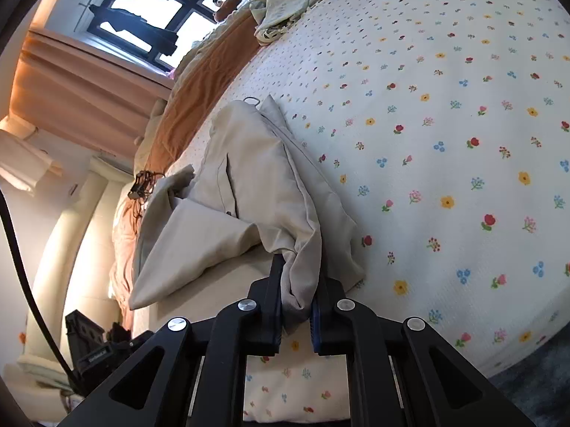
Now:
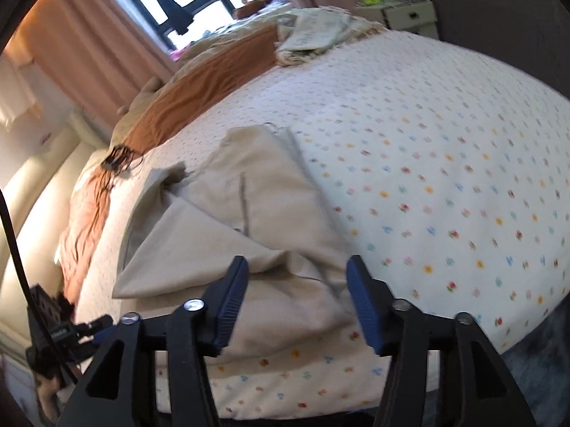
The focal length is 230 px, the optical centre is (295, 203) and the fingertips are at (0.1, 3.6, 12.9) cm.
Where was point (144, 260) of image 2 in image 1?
[153, 266]
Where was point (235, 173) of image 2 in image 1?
[222, 157]
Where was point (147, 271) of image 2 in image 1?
[155, 276]
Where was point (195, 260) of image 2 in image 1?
[191, 255]
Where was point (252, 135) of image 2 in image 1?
[227, 113]
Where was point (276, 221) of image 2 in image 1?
[255, 192]
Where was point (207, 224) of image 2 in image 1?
[202, 216]
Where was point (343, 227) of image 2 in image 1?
[329, 177]
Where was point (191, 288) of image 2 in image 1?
[187, 286]
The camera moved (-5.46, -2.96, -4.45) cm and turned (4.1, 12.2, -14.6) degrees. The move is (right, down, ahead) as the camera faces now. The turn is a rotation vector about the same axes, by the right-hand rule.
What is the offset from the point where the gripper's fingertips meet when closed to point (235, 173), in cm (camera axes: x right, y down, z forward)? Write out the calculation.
In image 1: (222, 157)
Lens distortion: small
Corrected for the turn = (222, 157) rotated by (-4.1, -12.2, 14.6) degrees = (179, 146)
Parallax in x = 179 − 235 = -56 px
Pixels from centre = 179 − 295 = -116 px
Depth = (focal length × move right − pixels from centre × move ahead) / parallax = (230 × (-5.46) − (-116) × (-4.45)) / (-56) = (-1255.8 − 516.2) / (-56) = -1772 / (-56) = 31.6 cm
Right of the camera ≈ -8.5 cm
Down from the camera ≈ -4.3 cm
Offset = (right, down, depth) − fingertips = (-8.5, -4.3, 31.6) − (0.1, 3.6, 12.9) = (-8.6, -7.9, 18.7) cm
Between the fingers? no
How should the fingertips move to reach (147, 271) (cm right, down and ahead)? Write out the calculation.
In image 1: (155, 276)
Lens distortion: too large to triangulate
Depth by eye ≈ 22.6 cm
Right of the camera ≈ -17.9 cm
Down from the camera ≈ 8.3 cm
Offset = (right, down, depth) − fingertips = (-17.9, 8.3, 22.6) − (0.1, 3.6, 12.9) = (-18.0, 4.7, 9.7) cm
Between the fingers? no
